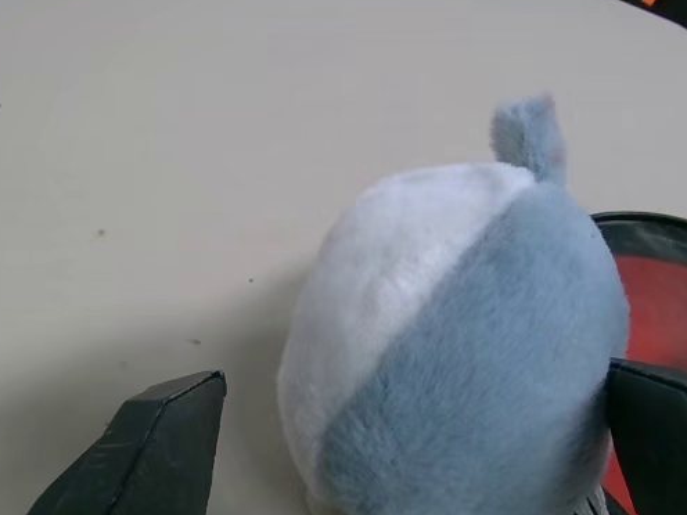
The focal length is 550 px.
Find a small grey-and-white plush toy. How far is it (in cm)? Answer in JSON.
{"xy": [453, 386], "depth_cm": 8.1}
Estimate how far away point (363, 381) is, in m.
0.08
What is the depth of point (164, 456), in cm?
7.4
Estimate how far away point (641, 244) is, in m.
0.21
